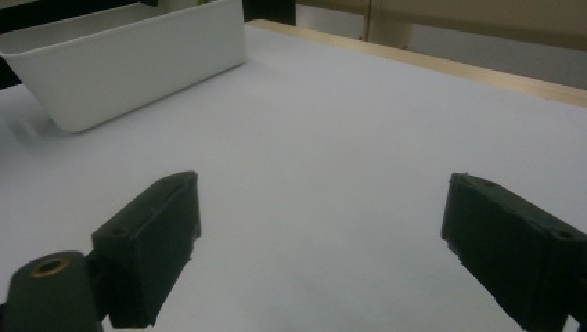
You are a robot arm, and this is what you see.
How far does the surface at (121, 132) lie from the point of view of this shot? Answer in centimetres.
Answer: 33.9 centimetres
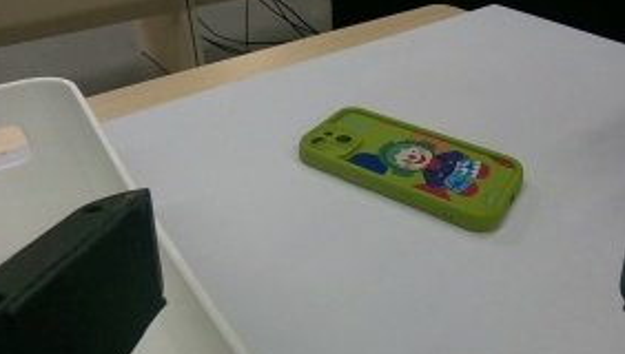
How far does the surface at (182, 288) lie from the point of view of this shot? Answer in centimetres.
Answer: 15.6 centimetres
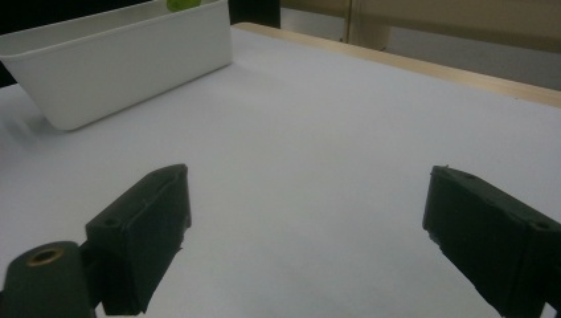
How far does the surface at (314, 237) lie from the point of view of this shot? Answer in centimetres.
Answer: 21.3 centimetres
